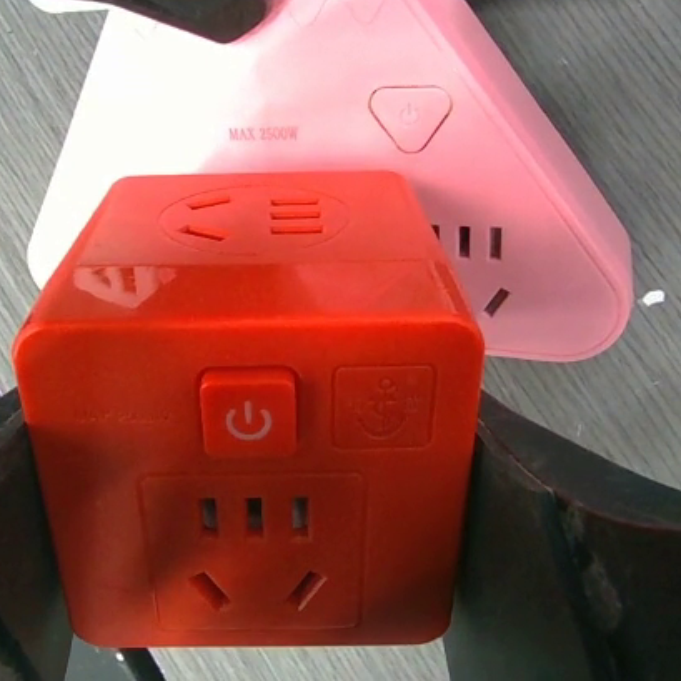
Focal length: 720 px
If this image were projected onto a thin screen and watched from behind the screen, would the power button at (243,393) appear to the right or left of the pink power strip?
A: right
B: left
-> A
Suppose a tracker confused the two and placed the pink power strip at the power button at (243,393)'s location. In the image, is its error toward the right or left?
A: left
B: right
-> A
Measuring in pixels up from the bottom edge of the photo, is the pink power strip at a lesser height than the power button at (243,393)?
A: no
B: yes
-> A
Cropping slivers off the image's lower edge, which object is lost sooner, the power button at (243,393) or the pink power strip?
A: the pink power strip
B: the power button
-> B
